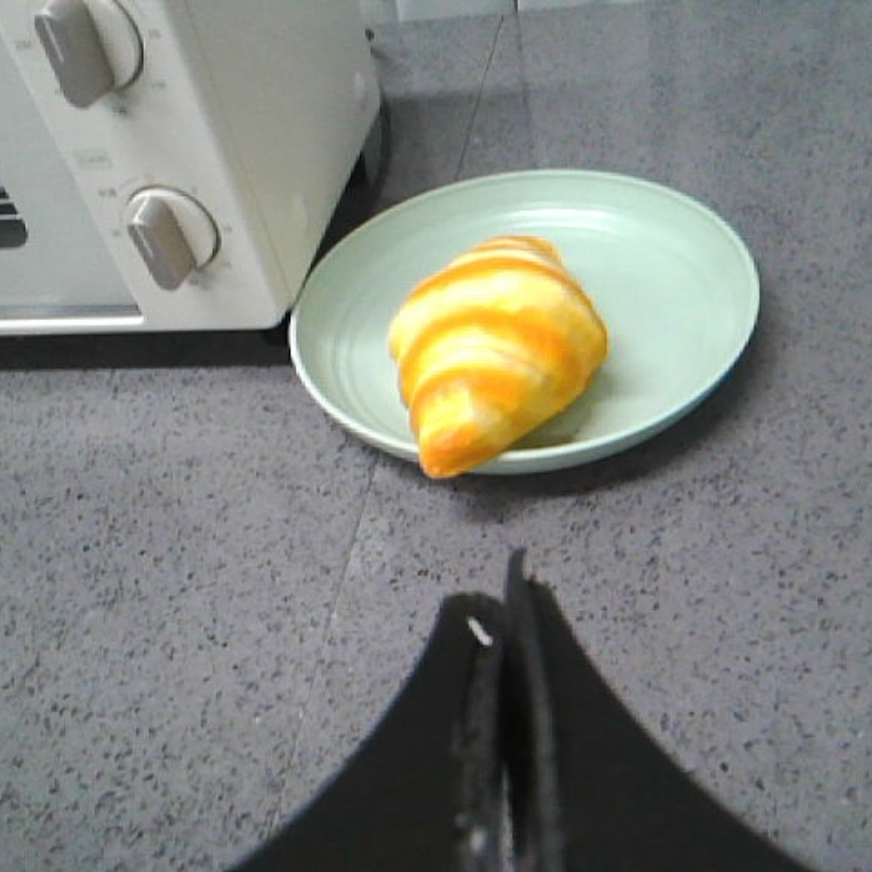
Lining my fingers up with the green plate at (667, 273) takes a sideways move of 7.8 centimeters to the right.
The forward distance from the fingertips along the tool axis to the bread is 20.0 centimeters.
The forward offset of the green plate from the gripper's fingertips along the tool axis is 30.5 centimeters.
